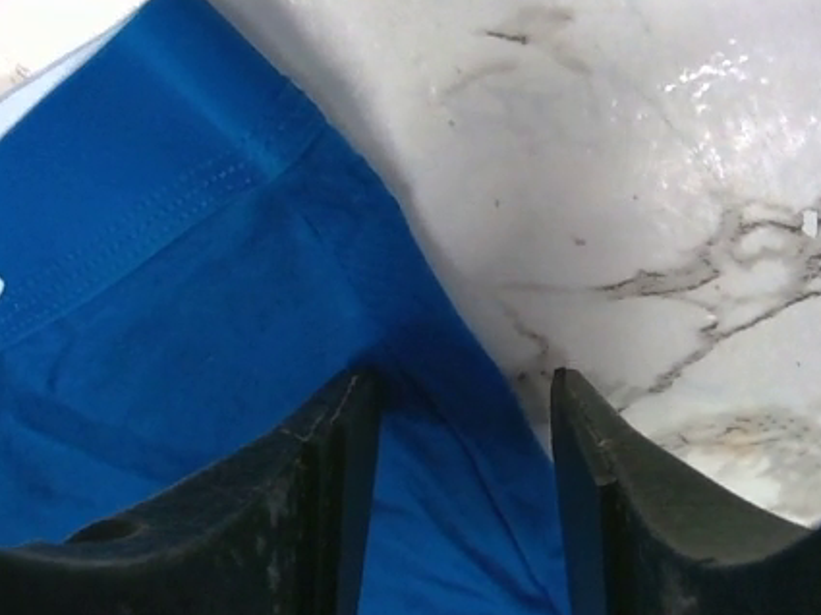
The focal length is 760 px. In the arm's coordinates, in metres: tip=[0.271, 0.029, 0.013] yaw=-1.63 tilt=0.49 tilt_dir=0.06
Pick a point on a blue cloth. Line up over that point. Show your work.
Blue cloth: at (170, 254)
Spot straight below the gripper: (463, 389)
Gap right in the image: about -0.052 m
Gap up in the image: about 0.030 m
Image right, in the arm's axes = (cos(yaw), sin(yaw)) = (cos(-1.63), sin(-1.63)) = (-0.059, -0.998)
Image up, in the arm's axes = (-sin(yaw), cos(yaw)) = (0.998, -0.059)
Move = gap right * image right + gap up * image up = -0.052 * (-0.059, -0.998) + 0.030 * (0.998, -0.059) = (0.033, 0.050) m
New position = tip + move = (0.271, 0.029) + (0.033, 0.050) = (0.304, 0.079) m
Distance to move = sqrt(0.033^2 + 0.050^2) = 0.060 m
Lined up before moving (within 0.02 m)? 0.060 >= 0.02, so no
